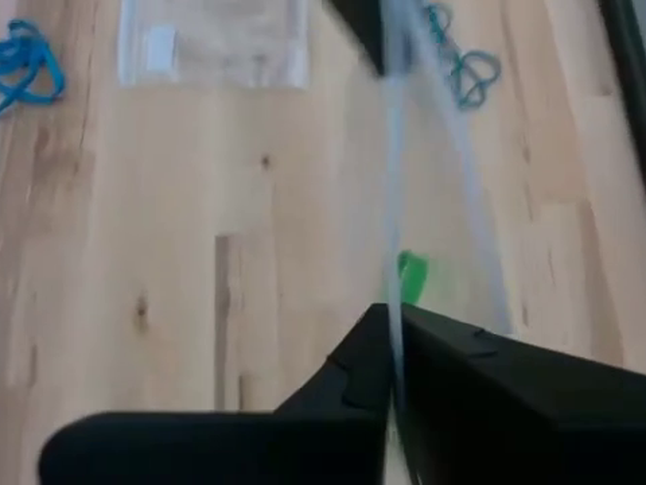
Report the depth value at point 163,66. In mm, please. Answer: 362 millimeters.
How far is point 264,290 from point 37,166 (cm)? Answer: 19 centimeters.
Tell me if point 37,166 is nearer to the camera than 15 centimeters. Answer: Nope.
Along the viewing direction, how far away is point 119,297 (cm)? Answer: 31 centimeters.
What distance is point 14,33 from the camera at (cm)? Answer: 36 centimeters.
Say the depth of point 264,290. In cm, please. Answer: 32 centimeters.
